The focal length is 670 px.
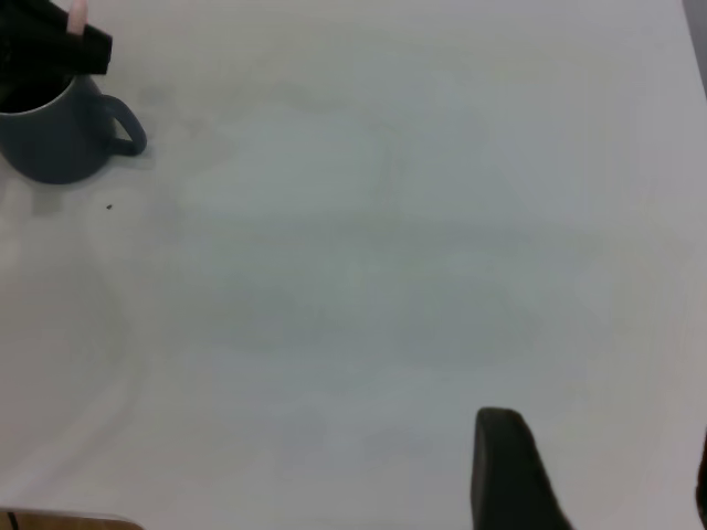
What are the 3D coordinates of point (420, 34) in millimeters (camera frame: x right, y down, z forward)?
(71, -230, 658)

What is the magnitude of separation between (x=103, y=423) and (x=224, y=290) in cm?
12.8

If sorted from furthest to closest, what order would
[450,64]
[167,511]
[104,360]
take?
[450,64]
[104,360]
[167,511]

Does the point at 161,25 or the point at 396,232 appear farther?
the point at 161,25

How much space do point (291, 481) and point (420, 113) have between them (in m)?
0.342

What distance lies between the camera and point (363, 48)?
0.648 m

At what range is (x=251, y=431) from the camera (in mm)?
468

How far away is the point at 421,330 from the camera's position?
506 mm

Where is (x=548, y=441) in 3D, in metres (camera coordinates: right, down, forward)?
(0.138, 0.118, 0.466)

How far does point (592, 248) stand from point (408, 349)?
17.5 cm

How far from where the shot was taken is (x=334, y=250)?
21.23 inches

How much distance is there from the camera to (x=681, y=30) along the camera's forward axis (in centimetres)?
66.4

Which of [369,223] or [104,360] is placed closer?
[104,360]

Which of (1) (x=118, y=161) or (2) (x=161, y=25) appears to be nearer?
(1) (x=118, y=161)

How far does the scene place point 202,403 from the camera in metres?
0.477

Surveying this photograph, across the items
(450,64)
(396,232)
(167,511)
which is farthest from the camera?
(450,64)

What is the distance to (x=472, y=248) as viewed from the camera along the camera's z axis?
54.1 cm

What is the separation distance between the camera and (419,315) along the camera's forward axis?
1.679ft

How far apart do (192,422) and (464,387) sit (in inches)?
7.63

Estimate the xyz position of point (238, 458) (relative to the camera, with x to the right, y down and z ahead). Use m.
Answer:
(-0.074, 0.128, 0.459)

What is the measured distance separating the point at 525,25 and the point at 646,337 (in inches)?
13.19

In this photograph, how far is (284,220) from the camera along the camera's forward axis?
0.552m
